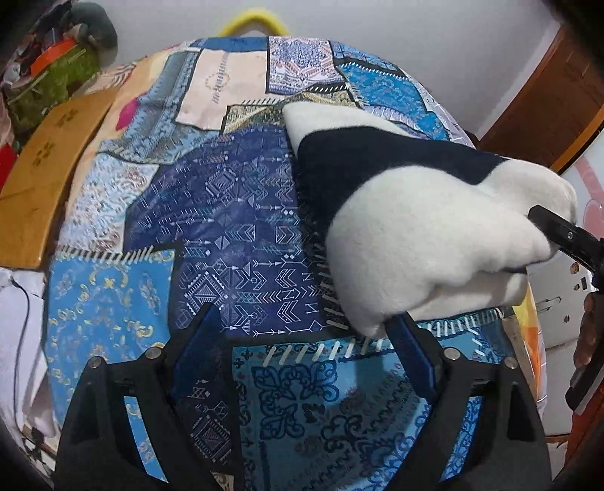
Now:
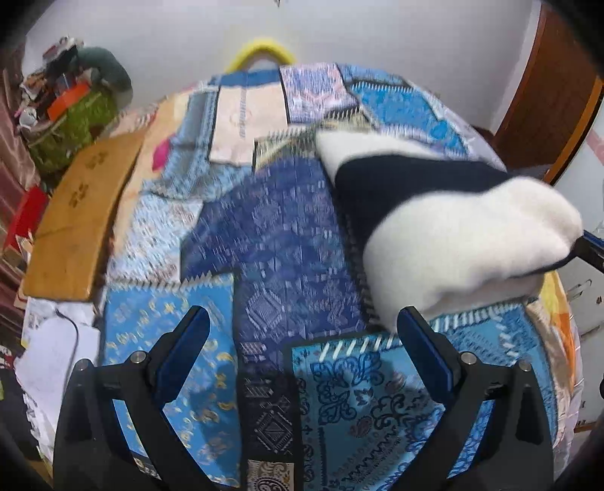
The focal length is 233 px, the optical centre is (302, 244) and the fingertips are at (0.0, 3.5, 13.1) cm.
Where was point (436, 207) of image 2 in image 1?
[418, 185]
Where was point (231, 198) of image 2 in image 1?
[188, 162]
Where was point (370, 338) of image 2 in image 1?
[326, 344]
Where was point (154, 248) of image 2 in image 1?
[100, 214]
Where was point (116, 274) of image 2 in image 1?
[61, 241]
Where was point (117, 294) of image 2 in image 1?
[60, 264]
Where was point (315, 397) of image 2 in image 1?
[257, 407]
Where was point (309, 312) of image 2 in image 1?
[256, 304]
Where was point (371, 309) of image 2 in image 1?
[331, 307]
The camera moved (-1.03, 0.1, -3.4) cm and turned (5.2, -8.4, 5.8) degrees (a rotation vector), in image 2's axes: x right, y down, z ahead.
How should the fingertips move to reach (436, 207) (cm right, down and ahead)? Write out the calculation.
Match in image 1: (418, 185)
Lens distortion: too large to triangulate
Depth ≈ 13.6 cm
Right of the camera ≈ 8.9 cm
Down from the camera ≈ -2.4 cm
From the fingertips = (right, down, depth) − fingertips = (8.9, -2.4, 13.6) − (0.0, 3.5, 13.1) = (8.9, -5.9, 0.5) cm
If I closed now, would that point be between the fingertips? no
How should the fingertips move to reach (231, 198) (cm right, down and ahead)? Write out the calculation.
Match in image 1: (188, 162)
Lens distortion: too large to triangulate
Depth ≈ 28.4 cm
Right of the camera ≈ -9.0 cm
Down from the camera ≈ -5.8 cm
From the fingertips = (right, down, depth) − fingertips = (-9.0, -5.8, 28.4) − (0.0, 3.5, 13.1) = (-9.0, -9.3, 15.3) cm
If I closed now, would that point be between the fingertips? no
